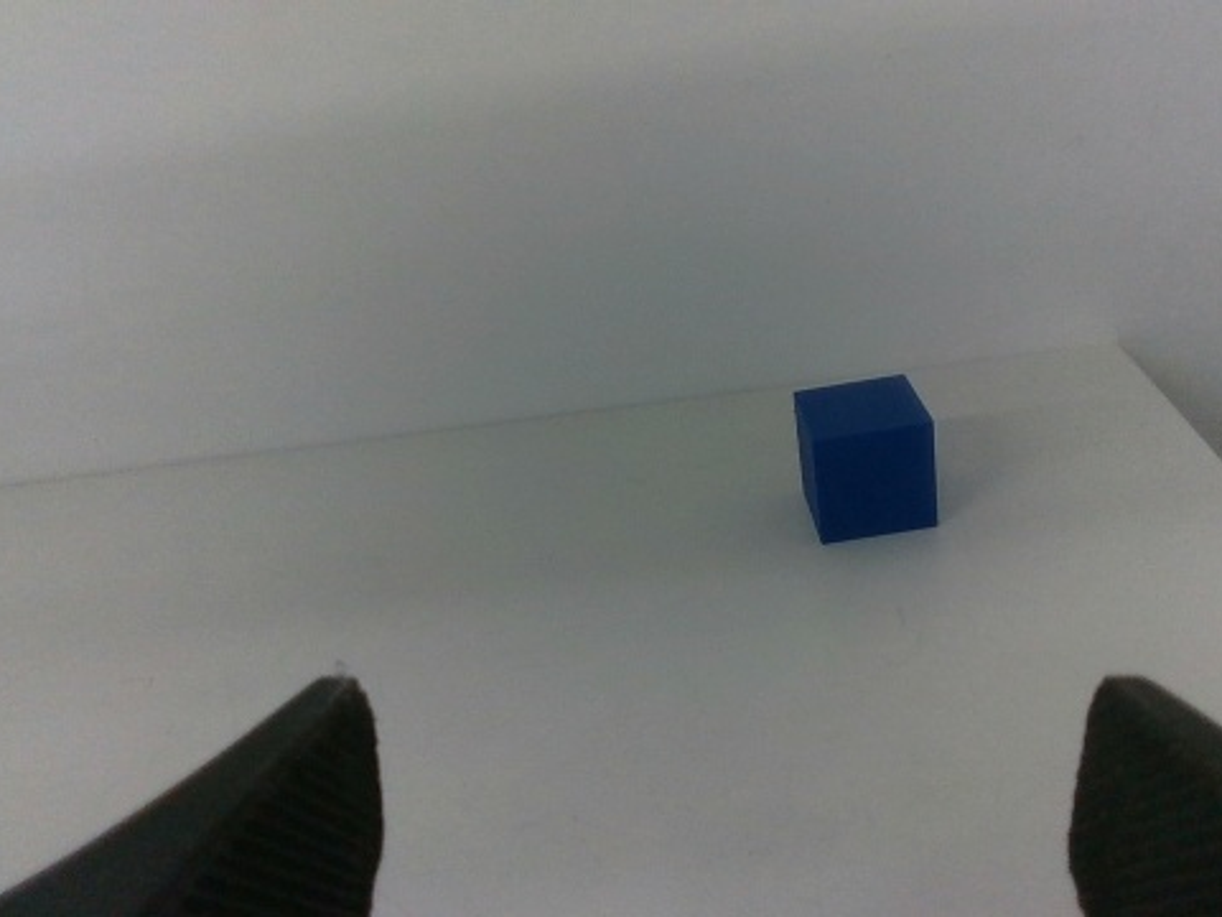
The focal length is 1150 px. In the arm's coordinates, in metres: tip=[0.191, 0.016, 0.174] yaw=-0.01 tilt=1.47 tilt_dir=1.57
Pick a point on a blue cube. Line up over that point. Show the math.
Blue cube: pixel (869, 459)
Going straight down, the gripper lands: below the picture
Offset right in the picture ~ 0.059 m
Offset up in the picture ~ 0.332 m
Picture right, in the arm's axes = (cos(yaw), sin(yaw)) = (cos(-0.01), sin(-0.01)) = (1.000, -0.010)
Picture up, in the arm's axes = (-sin(yaw), cos(yaw)) = (0.010, 1.000)
Move = offset right * picture right + offset up * picture up = 0.059 * (1.000, -0.010) + 0.332 * (0.010, 1.000) = (0.062, 0.331) m
New position = tip + move = (0.191, 0.016) + (0.062, 0.331) = (0.253, 0.347) m
Length of the move = sqrt(0.062**2 + 0.331**2) = 0.337 m
Lined up before moving (within 0.02 m)? 0.337 >= 0.02, so no
